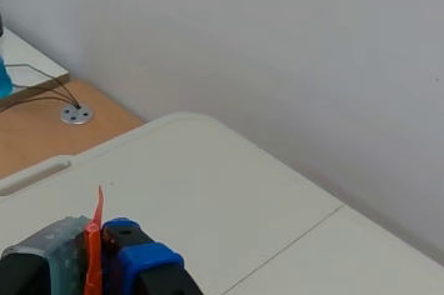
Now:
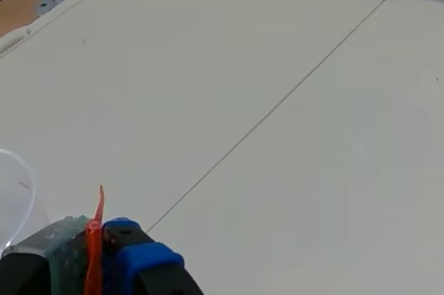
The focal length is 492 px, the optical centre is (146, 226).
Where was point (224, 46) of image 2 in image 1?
[219, 217]
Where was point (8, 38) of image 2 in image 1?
[51, 161]
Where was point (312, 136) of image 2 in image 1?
out of view
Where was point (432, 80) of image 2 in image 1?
[359, 281]
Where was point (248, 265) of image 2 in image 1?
out of view
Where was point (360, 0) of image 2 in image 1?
[321, 205]
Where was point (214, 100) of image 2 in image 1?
[205, 259]
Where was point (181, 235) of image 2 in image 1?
out of view
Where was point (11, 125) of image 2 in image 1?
hidden
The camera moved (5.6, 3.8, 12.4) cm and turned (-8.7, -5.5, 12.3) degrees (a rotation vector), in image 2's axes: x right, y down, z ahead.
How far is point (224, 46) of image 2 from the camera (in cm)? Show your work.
Same point in image 1: (219, 217)
Lens distortion: small
With the camera's turn undone = (219, 217) rotated by (8.7, 5.5, -12.3) degrees = (258, 120)
Disparity in y = 120 - 46 = 74 px
Pixels from centre = 120 - 226 = -106 px
Depth = (focal length × move down - pixels from centre × move ahead) / disparity = (492 × 3.8 - (-106) × 12.4) / 74 = (1869.6 - (-1314.4)) / 74 = 3184 / 74 = 43.0 cm
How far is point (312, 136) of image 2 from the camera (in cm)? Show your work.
Same point in image 1: out of view, so can't triangulate
Estimated depth ≈ 35.7 cm
